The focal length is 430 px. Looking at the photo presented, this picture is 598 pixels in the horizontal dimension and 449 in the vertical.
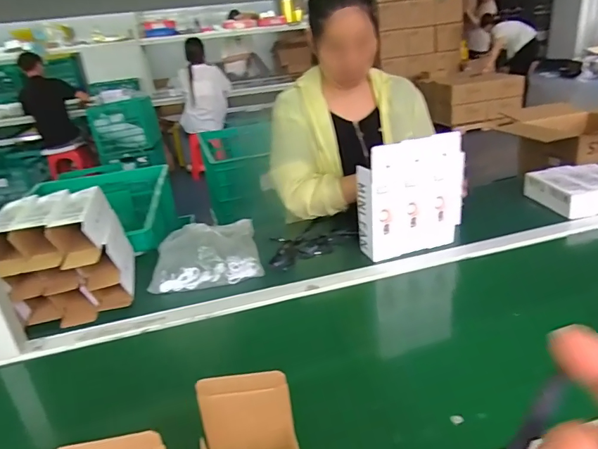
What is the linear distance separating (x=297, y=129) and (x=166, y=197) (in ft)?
2.084

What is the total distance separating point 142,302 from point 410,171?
23.56 inches

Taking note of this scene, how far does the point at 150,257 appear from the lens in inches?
43.00

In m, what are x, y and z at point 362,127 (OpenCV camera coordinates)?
(0.176, -0.268, 1.195)

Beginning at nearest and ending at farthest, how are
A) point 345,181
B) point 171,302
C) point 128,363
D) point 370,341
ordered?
point 128,363
point 171,302
point 370,341
point 345,181

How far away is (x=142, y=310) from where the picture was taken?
0.856 m

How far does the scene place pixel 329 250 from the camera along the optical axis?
1005mm

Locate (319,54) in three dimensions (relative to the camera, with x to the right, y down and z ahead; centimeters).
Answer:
(5.1, -43.5, 110.5)

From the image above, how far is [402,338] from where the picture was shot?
987 mm

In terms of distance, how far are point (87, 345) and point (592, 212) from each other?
1.127 meters

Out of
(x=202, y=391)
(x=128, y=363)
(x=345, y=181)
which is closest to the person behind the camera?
(x=202, y=391)

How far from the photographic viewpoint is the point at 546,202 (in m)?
1.090

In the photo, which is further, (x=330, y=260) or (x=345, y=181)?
(x=345, y=181)

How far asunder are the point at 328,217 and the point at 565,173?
0.616m

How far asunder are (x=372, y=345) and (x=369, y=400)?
0.122 metres

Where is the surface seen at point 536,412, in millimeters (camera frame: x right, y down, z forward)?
(98, 78, 178)

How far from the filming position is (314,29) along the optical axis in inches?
42.77

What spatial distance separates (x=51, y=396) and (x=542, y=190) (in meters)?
1.194

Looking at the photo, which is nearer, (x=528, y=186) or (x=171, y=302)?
(x=171, y=302)

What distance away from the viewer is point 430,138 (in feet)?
2.835

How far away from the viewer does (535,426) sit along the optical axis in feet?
0.583

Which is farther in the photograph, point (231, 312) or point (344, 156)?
point (344, 156)

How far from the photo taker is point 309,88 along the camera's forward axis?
1.170 metres
